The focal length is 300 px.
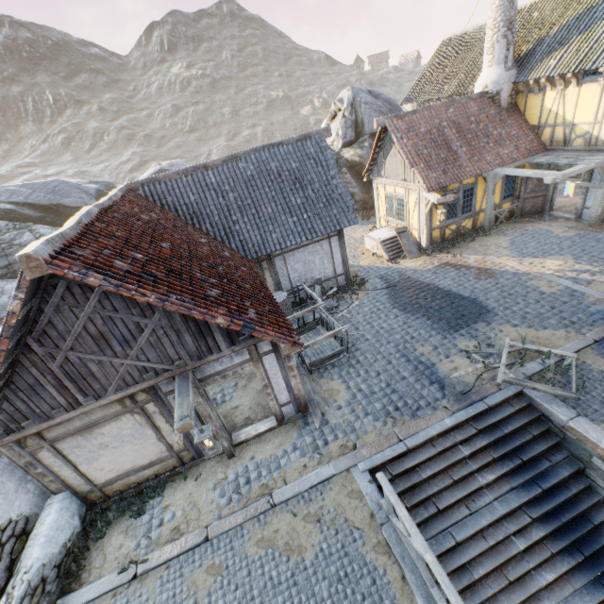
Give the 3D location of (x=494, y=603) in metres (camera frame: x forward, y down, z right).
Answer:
(5.80, 5.79, 3.70)

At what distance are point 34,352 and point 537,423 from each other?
10438 millimetres

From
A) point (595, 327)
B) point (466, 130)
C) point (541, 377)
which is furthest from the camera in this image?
point (466, 130)

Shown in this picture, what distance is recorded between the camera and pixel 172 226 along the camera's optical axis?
874 cm

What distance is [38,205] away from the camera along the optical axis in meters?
19.9

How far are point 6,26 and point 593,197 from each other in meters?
115

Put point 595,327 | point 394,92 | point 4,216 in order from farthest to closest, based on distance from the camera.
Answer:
point 394,92
point 4,216
point 595,327

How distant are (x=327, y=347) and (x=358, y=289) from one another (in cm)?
381

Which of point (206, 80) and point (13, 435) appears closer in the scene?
point (13, 435)

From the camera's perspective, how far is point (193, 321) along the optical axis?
5.66 metres

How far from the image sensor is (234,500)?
6.68 metres

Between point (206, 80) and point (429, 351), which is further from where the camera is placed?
point (206, 80)

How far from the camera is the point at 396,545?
5379 mm

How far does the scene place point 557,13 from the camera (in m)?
13.2

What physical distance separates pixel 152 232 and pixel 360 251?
1116cm

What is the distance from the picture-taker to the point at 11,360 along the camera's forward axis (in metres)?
4.62

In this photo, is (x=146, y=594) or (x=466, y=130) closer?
(x=146, y=594)

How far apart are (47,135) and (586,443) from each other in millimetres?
87841

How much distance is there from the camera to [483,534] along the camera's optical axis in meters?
6.25

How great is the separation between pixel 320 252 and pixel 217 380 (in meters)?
7.17

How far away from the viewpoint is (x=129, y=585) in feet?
18.9

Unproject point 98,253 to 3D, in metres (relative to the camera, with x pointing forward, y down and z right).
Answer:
(4.91, -0.79, -3.30)

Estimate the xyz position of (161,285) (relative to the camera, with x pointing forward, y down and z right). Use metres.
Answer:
(5.08, -0.28, -2.36)
